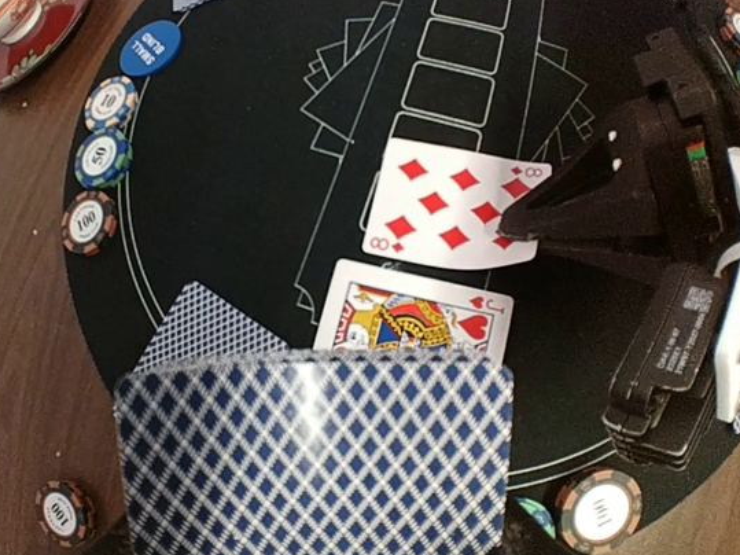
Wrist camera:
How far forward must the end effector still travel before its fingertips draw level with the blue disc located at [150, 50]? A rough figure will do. 25 centimetres
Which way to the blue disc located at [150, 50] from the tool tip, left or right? Left
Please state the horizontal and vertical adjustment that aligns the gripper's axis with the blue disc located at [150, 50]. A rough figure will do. 12 centimetres to the left, then 9 centimetres up
